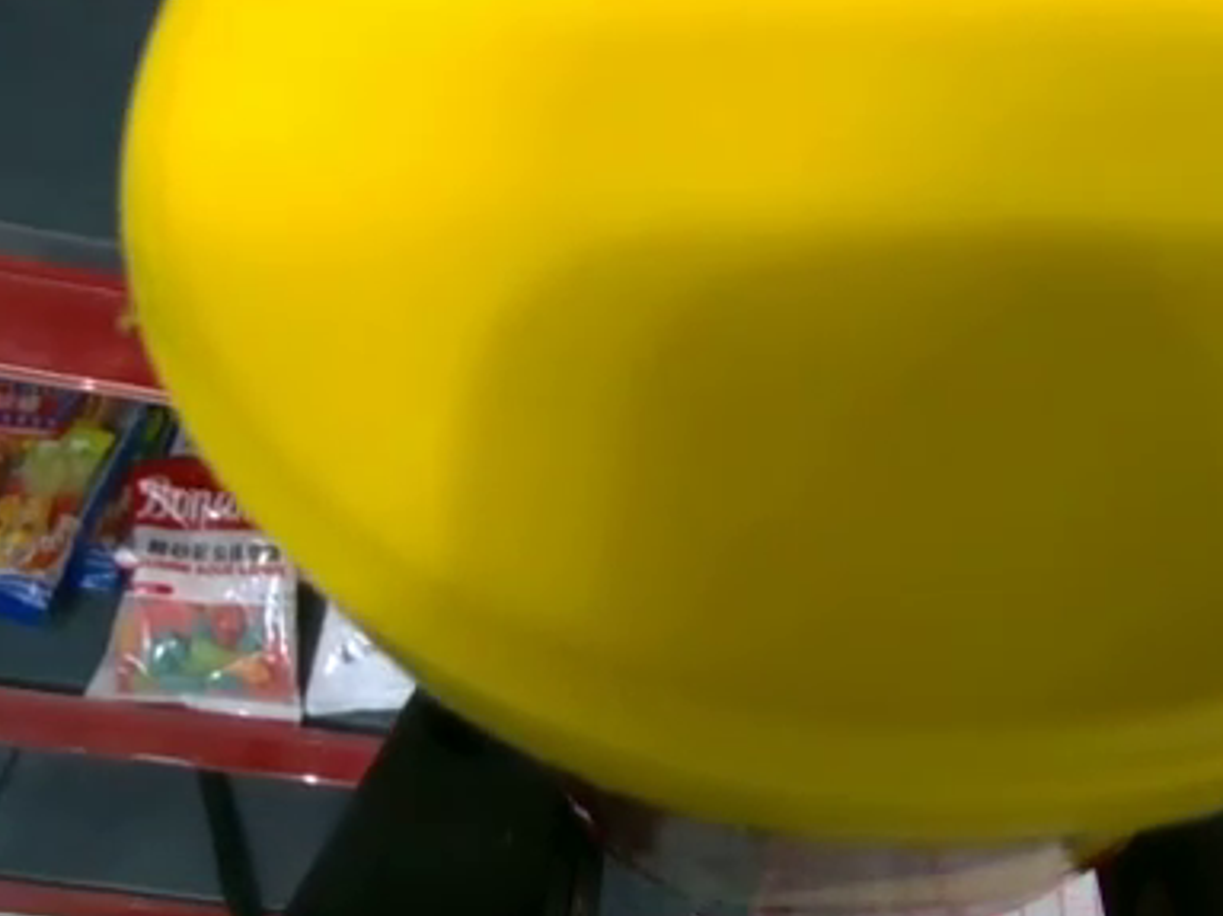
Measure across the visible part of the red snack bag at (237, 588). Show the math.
Real size ~ 10.4 cm
Edge pixels: (130, 575), (295, 596)
Size in the image = sqrt((295 - 130)**2 + (596 - 575)**2) = 166 px
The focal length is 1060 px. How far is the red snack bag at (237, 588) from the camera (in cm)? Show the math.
Distance from the camera = focal length * real size / size in the image = 1060 * 10.4 / 166 = 66.4 cm
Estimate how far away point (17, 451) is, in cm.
69.6
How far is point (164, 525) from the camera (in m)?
0.69
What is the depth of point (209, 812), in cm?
98.2
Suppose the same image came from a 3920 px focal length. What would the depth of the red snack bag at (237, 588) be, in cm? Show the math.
Distance from the camera = focal length * real size / size in the image = 3920 * 10.4 / 166 = 245.6 cm
